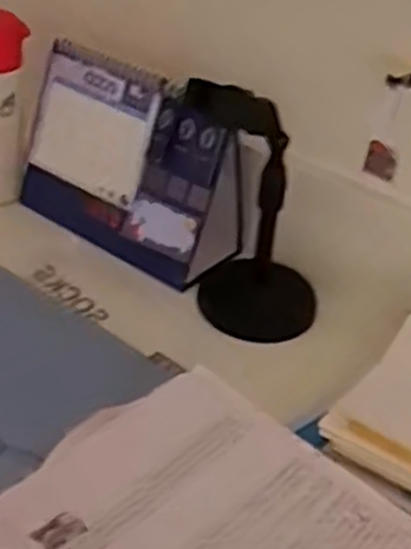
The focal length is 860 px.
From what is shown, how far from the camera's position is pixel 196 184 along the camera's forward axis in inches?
30.34

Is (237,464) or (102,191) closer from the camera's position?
(237,464)

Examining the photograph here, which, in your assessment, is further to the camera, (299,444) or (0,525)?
(299,444)

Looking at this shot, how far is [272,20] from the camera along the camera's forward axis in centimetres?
114.9

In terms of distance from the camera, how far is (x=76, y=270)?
818mm

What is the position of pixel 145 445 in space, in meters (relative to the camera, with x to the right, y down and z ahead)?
(-0.038, 0.110, 0.555)

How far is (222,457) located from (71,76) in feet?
1.450

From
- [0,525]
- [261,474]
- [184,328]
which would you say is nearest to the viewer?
[0,525]

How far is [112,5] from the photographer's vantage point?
1.124 m

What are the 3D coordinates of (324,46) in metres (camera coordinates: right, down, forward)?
(0.165, -0.317, 1.183)

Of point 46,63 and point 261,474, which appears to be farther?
point 46,63

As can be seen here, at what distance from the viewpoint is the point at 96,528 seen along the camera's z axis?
0.496 meters

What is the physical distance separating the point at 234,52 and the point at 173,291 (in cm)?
51.5

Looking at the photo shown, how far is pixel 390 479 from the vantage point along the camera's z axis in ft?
1.933

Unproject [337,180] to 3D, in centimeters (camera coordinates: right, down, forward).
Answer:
(12.1, -8.7, 78.7)

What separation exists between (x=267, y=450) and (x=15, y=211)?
44.3 cm

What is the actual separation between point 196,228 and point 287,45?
499 millimetres

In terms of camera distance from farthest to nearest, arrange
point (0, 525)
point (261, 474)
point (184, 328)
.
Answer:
point (184, 328) → point (261, 474) → point (0, 525)

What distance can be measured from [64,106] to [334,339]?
350mm

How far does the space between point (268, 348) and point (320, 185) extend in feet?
0.521

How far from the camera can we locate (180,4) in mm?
1123

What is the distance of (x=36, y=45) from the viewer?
827 millimetres

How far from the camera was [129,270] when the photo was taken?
828mm
